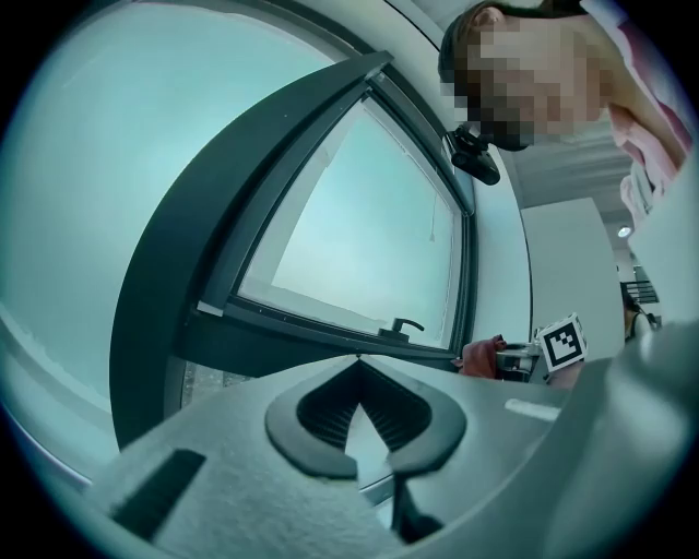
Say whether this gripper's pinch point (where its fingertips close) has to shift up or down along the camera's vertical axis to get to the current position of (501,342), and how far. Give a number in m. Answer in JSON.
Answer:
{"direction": "down", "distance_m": 0.066}

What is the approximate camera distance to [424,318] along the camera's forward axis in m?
0.588

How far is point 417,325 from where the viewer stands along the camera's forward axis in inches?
18.69

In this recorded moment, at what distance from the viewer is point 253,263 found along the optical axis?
0.272 meters

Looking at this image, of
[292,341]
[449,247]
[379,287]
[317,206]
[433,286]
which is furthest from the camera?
[449,247]

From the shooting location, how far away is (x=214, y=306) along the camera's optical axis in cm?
16.7

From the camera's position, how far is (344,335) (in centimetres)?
29.9

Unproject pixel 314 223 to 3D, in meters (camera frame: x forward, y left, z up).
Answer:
(0.347, 0.085, 0.116)

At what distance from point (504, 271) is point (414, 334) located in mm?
554

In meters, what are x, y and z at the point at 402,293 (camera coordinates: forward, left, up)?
(0.512, -0.158, -0.054)

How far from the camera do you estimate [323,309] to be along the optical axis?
34.8 centimetres

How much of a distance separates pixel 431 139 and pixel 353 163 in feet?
1.361

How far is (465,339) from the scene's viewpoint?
62.7cm

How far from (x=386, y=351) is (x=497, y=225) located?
0.900m

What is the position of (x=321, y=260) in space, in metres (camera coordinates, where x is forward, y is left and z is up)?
(0.354, 0.068, 0.035)

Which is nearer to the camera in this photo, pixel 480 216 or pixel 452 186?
pixel 452 186

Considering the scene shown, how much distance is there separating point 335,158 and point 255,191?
0.291 meters

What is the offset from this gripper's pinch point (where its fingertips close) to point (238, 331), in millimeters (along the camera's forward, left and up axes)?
(82, 162, -21)

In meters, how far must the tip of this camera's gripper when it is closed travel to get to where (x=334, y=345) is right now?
0.176

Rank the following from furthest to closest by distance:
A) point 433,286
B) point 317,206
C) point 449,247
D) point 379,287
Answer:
1. point 449,247
2. point 433,286
3. point 379,287
4. point 317,206

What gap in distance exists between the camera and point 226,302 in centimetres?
17.9

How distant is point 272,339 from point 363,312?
239 millimetres

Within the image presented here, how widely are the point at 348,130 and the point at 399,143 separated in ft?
0.867

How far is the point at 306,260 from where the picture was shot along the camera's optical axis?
1.092ft

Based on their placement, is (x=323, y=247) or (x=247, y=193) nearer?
(x=247, y=193)

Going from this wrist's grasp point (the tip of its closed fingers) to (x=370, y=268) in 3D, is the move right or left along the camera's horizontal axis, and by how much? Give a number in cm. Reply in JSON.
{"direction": "right", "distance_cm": 4.0}

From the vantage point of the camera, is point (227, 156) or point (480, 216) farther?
point (480, 216)
